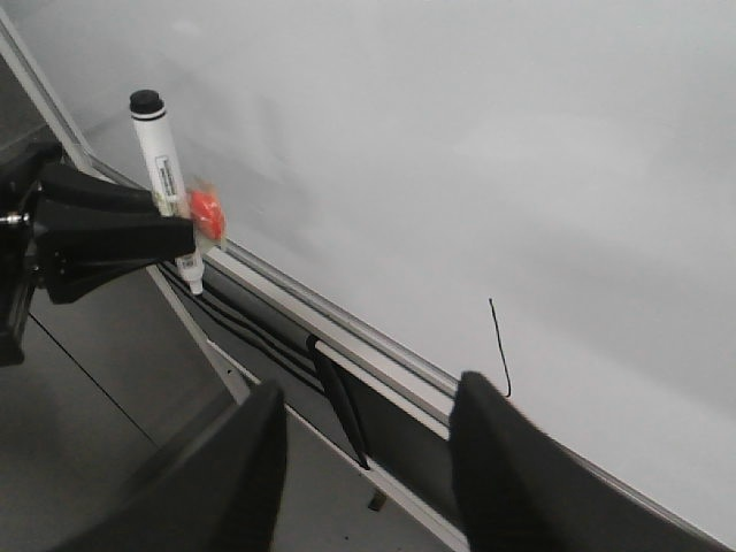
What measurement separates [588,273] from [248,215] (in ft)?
0.986

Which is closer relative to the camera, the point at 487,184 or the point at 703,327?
the point at 703,327

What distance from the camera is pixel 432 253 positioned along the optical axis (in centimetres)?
31.1

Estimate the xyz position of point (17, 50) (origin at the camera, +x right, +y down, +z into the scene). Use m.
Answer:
(-0.407, -0.245, 0.650)

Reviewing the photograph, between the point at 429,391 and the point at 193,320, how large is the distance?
0.687 meters

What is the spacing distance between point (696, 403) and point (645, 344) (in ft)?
0.111

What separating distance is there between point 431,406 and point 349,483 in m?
0.908

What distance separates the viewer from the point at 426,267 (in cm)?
32.5

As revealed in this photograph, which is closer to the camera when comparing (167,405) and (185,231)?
(185,231)

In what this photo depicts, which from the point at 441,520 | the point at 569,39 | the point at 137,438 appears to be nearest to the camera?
the point at 569,39

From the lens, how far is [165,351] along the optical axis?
118.2cm

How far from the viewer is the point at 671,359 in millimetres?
239

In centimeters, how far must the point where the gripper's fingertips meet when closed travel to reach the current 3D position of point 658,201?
13.8

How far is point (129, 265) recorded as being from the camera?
29.6 centimetres

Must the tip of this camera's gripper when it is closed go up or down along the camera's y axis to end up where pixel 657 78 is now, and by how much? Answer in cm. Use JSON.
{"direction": "up", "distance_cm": 8.8}

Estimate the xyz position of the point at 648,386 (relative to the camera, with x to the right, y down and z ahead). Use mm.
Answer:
(125, 56, 259)

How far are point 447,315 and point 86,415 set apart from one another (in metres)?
1.020

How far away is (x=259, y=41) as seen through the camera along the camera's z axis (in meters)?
0.298

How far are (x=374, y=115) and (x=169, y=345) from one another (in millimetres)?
1038

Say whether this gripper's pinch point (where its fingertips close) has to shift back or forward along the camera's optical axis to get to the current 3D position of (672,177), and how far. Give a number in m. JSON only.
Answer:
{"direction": "forward", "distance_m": 0.071}

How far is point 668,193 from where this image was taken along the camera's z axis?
19.3 cm

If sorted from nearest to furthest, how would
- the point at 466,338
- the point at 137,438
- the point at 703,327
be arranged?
the point at 703,327
the point at 466,338
the point at 137,438

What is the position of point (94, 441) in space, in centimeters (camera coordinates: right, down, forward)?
(-56.6, 36.0, 115.7)

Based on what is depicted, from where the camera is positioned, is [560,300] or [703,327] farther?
[560,300]

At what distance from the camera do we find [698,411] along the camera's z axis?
246mm

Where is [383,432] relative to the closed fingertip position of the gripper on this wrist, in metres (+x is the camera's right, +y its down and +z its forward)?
(0.012, 0.169, 0.553)

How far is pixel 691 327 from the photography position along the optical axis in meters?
0.221
